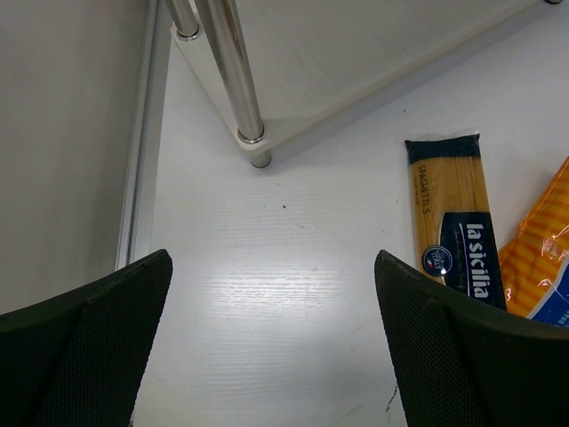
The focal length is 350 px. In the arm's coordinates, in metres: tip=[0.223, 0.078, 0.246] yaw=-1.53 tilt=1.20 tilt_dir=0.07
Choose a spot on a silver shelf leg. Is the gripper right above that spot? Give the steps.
Silver shelf leg: at (233, 71)
Where the gripper would land: (293, 302)
Offset right in the image ≈ -0.039 m
Offset up in the image ≈ 0.154 m
Image right, in the arm's axes = (cos(yaw), sin(yaw)) = (cos(-1.53), sin(-1.53)) = (0.041, -0.999)
Image up, in the arm's axes = (-sin(yaw), cos(yaw)) = (0.999, 0.041)
Move = offset right × image right + offset up × image up = -0.039 × (0.041, -0.999) + 0.154 × (0.999, 0.041) = (0.152, 0.045) m
New position = tip + move = (0.223, 0.078) + (0.152, 0.045) = (0.375, 0.123) m
Length of the move = √(0.152² + 0.045²) = 0.159 m
Lined up (within 0.02 m)? 0.159 ≥ 0.02, so no
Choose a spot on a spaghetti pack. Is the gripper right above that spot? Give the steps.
Spaghetti pack: at (449, 222)
Where the gripper would land: (293, 302)
Offset right in the image ≈ 0.162 m
Offset up in the image ≈ 0.077 m
Image right, in the arm's axes = (cos(yaw), sin(yaw)) = (cos(-1.53), sin(-1.53)) = (0.041, -0.999)
Image up, in the arm's axes = (-sin(yaw), cos(yaw)) = (0.999, 0.041)
Move = offset right × image right + offset up × image up = 0.162 × (0.041, -0.999) + 0.077 × (0.999, 0.041) = (0.084, -0.159) m
New position = tip + move = (0.223, 0.078) + (0.084, -0.159) = (0.307, -0.081) m
Length of the move = √(0.084² + (-0.159)²) = 0.180 m
Lined up (within 0.02 m)? 0.180 ≥ 0.02, so no
